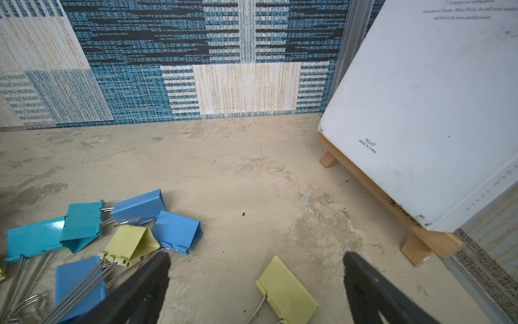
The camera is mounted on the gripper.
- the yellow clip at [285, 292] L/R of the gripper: right
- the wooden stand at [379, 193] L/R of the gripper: right
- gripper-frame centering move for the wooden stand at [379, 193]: right 145mm, down 40mm
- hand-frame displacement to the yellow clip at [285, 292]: right 28mm, down 99mm, forward 44mm
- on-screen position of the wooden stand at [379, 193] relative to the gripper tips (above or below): above
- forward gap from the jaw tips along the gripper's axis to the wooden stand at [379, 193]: 116mm
